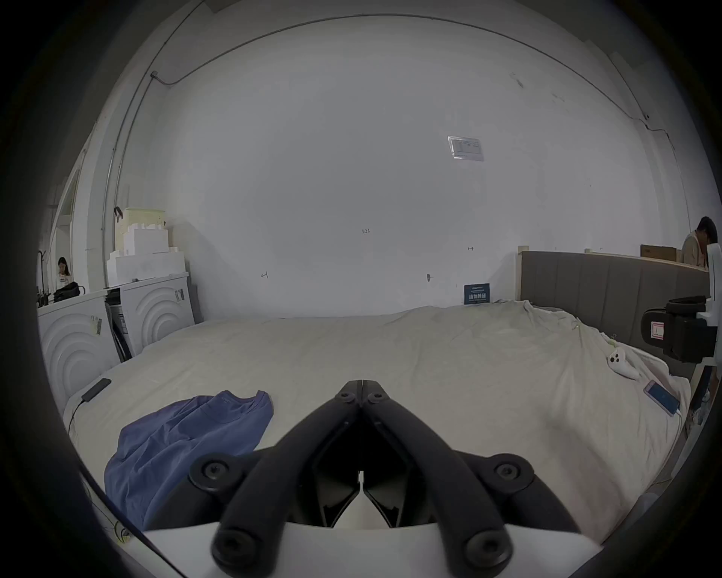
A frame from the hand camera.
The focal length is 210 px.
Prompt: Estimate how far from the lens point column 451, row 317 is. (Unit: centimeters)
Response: Approximately 94.7cm

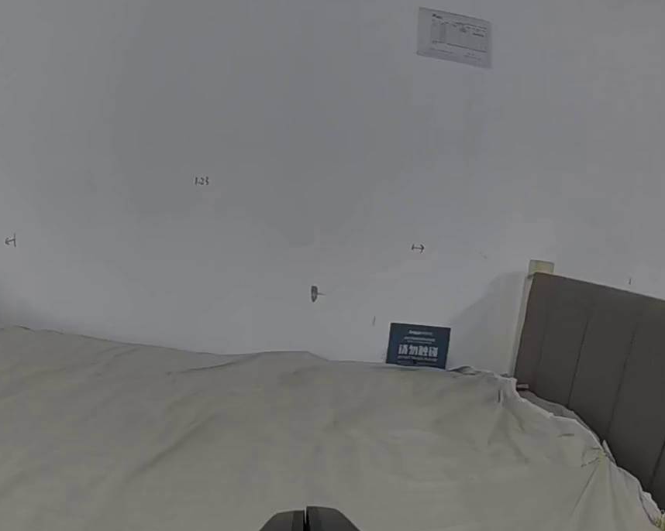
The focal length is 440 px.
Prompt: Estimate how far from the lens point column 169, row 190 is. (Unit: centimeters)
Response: Approximately 117.9cm

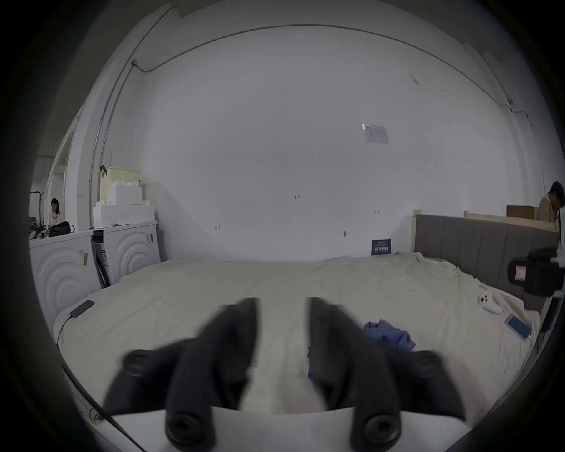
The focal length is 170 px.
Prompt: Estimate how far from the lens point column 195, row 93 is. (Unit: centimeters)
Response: Approximately 117.9cm

